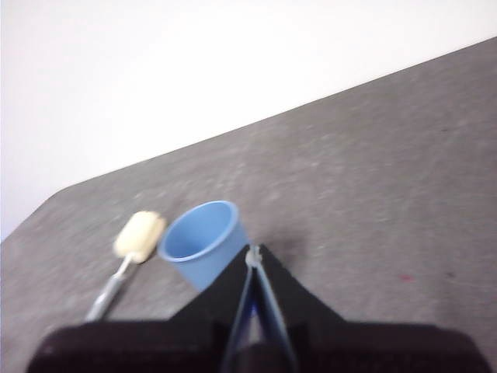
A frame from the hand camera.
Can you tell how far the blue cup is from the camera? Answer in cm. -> 37.9
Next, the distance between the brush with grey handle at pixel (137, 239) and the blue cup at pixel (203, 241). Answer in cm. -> 16.9
